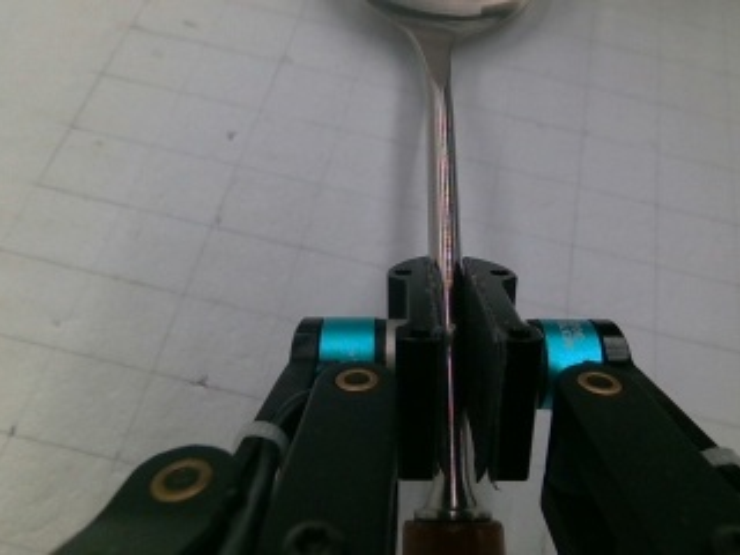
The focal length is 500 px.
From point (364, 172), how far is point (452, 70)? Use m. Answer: Best guess: 0.047 metres.
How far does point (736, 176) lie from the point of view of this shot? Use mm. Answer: Depth: 147 millimetres.
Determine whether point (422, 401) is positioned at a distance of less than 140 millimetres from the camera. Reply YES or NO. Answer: YES
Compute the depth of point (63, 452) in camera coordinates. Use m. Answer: The depth is 0.113 metres.
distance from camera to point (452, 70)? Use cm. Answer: About 15.7 centimetres from the camera.
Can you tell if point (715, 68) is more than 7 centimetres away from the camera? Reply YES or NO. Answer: YES
